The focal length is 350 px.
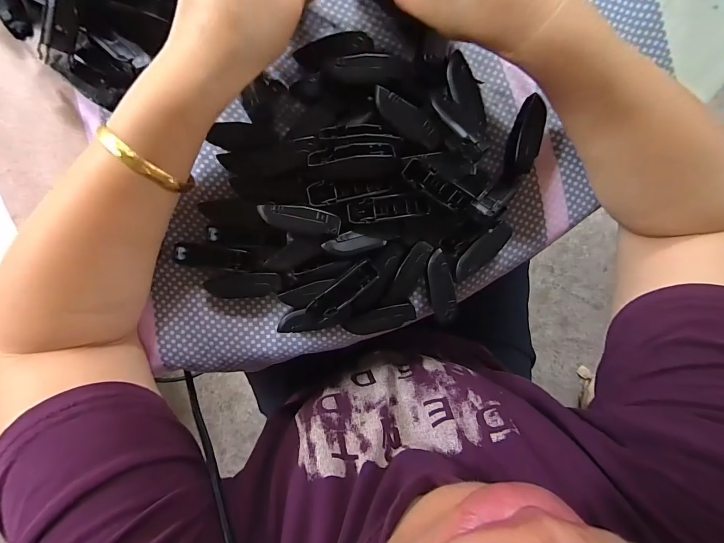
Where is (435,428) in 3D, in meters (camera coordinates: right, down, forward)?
(0.057, 0.122, 0.271)

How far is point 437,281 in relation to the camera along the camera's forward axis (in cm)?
25.8

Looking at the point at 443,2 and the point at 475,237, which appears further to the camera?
the point at 475,237

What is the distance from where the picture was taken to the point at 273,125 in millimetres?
257

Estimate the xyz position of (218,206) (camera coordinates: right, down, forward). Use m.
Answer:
(-0.103, -0.047, 0.252)

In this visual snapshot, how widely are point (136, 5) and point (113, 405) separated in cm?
23.8

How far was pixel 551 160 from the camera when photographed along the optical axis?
10.61 inches

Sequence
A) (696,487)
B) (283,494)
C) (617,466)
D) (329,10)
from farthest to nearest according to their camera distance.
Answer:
(329,10)
(283,494)
(617,466)
(696,487)

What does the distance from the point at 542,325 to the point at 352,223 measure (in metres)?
1.048

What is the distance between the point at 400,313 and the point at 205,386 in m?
1.045

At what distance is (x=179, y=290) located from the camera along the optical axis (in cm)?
26.5

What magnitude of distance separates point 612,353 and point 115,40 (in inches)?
15.44

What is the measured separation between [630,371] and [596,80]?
177mm

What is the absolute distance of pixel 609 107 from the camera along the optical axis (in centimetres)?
20.7

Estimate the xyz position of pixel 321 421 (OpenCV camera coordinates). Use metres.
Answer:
(-0.031, 0.116, 0.270)

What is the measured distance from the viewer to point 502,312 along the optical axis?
534mm

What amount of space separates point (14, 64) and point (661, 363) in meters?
0.466

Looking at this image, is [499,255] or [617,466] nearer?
[617,466]

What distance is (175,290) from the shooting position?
0.265m

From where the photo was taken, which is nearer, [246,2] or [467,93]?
[246,2]

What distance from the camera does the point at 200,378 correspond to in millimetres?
1092

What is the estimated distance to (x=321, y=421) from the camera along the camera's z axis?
10.67 inches

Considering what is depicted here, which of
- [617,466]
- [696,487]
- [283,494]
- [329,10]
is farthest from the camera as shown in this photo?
[329,10]
